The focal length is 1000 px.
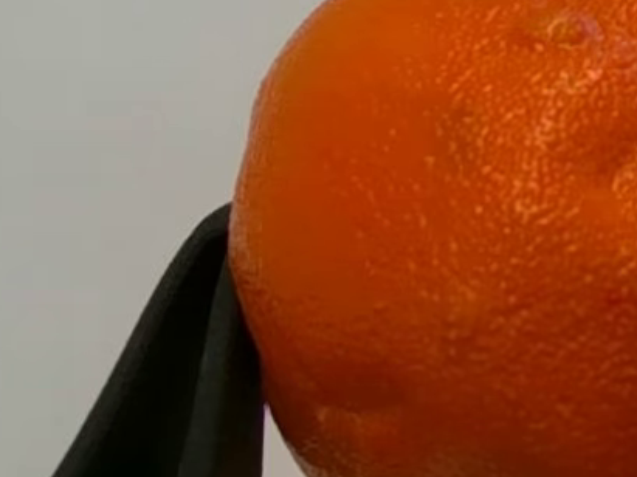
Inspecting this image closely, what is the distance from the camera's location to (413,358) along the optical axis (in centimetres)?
8.0

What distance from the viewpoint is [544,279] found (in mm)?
74

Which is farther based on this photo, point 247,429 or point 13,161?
point 13,161

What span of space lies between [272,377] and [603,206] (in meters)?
0.038

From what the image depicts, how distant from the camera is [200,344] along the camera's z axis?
10.6 centimetres

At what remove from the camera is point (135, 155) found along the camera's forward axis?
225 millimetres

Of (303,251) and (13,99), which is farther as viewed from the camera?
(13,99)

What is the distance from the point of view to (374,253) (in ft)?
0.269

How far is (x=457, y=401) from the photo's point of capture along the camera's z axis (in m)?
0.079

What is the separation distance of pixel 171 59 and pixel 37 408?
89 mm

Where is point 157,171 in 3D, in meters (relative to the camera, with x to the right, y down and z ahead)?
(-0.032, -0.014, 0.221)

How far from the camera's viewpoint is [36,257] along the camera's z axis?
0.213m

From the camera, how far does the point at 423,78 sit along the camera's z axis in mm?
84

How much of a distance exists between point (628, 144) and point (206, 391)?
0.044 m

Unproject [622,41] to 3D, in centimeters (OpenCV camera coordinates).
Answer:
(2.5, -1.6, 7.9)

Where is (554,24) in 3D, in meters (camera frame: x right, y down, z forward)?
(0.020, -0.018, 0.082)

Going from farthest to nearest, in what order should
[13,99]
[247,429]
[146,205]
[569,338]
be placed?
[13,99] → [146,205] → [247,429] → [569,338]

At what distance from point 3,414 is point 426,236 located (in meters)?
0.133

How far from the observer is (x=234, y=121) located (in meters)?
0.225

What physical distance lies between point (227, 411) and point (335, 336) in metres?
0.015

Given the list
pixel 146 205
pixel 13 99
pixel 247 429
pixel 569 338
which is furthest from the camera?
pixel 13 99

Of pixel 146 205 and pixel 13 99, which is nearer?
pixel 146 205
